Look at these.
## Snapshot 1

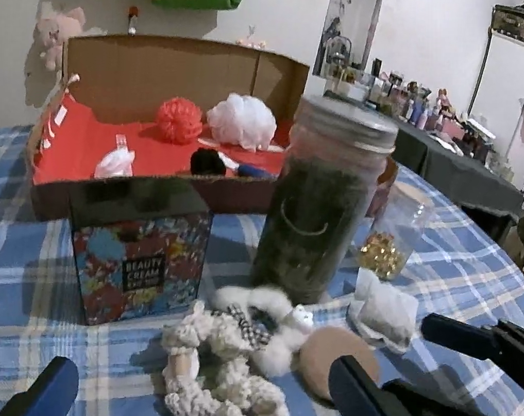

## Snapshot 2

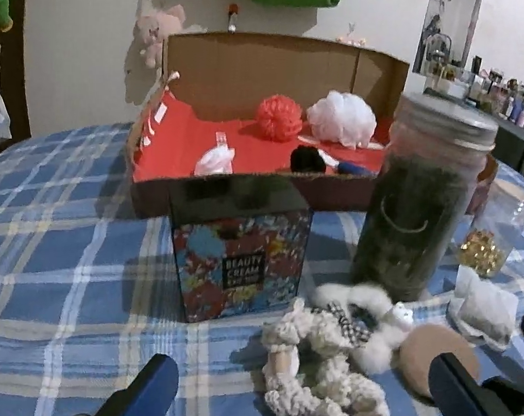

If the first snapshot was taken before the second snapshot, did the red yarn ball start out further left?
yes
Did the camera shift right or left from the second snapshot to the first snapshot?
right
